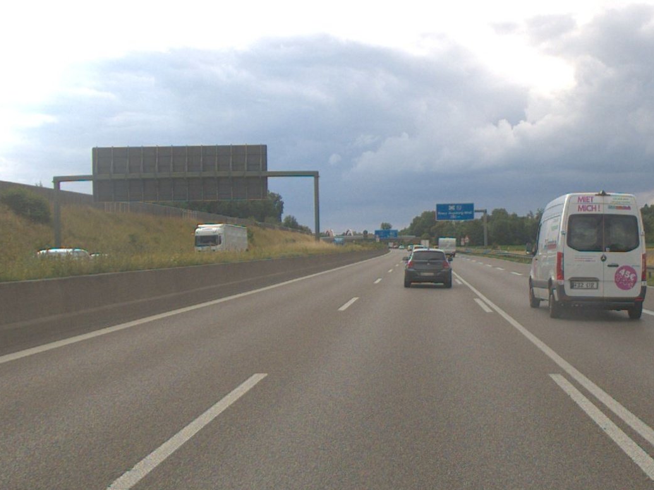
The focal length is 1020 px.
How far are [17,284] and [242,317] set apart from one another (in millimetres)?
6048

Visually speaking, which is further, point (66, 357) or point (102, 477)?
point (66, 357)

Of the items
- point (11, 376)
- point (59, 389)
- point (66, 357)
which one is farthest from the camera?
point (66, 357)

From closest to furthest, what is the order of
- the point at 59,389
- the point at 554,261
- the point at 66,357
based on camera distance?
the point at 59,389
the point at 66,357
the point at 554,261

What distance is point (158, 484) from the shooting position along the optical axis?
264 inches

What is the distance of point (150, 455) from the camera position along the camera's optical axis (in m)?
7.60

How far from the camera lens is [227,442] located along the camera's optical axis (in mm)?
8117

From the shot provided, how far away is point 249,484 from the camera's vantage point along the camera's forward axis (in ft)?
22.0

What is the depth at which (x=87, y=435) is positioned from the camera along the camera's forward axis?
28.0ft

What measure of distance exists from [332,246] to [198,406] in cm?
6618

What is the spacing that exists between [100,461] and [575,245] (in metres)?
14.5

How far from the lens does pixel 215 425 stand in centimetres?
879

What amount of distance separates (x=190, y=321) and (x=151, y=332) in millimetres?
2290

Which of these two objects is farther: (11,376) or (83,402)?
(11,376)

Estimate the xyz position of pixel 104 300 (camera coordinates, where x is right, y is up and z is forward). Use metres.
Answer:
(-4.34, -1.03, 20.71)

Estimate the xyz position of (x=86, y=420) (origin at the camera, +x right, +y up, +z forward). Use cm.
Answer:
(-209, -147, 926)

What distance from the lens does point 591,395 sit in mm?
10274

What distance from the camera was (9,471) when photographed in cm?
716

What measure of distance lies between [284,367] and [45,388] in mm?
2987

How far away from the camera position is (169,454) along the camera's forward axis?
25.1 ft

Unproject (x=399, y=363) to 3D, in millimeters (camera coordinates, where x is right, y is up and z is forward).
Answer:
(950, -1490, 13413)

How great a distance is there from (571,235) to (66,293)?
9.68 meters

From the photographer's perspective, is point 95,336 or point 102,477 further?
point 95,336
